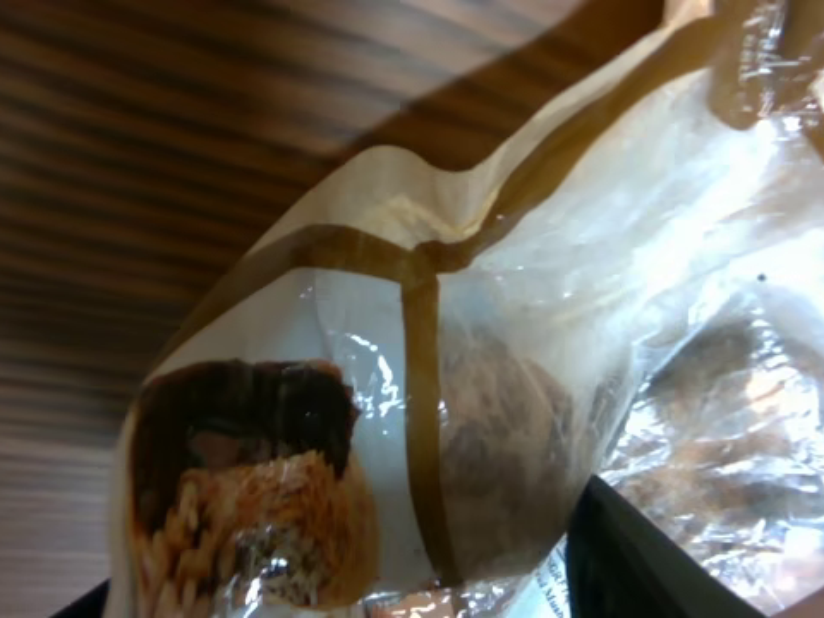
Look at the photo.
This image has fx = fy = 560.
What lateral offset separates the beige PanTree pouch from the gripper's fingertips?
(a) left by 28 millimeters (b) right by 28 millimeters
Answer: b
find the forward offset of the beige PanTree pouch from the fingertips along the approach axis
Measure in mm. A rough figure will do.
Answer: 11 millimeters
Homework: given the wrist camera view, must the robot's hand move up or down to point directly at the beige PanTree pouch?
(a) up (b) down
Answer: a
